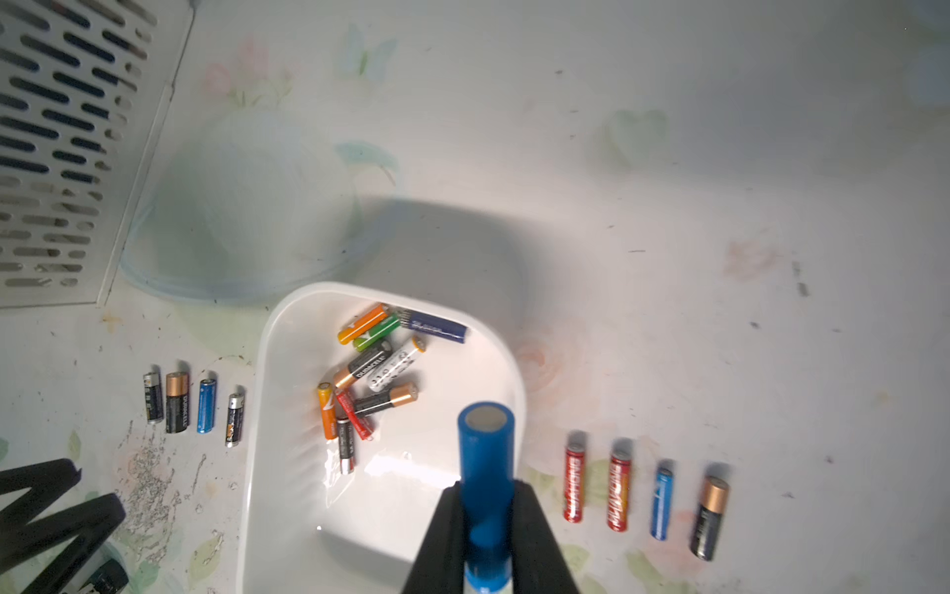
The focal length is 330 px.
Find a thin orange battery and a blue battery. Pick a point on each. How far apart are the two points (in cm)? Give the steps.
Thin orange battery: pixel (374, 316), depth ≈ 24.7 cm
Blue battery: pixel (209, 384), depth ≈ 29.0 cm
Difference in the image plane ≈ 16.8 cm
Depth difference = 29.0 - 24.7 = 4.3 cm
Total distance = sqrt(difference in the image plane^2 + depth difference^2) = sqrt(16.8^2 + 4.3^2) = 17.3 cm
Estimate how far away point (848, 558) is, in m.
0.212
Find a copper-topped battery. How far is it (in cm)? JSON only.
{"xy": [714, 496], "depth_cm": 21.2}
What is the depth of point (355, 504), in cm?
27.3
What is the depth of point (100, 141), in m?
0.241
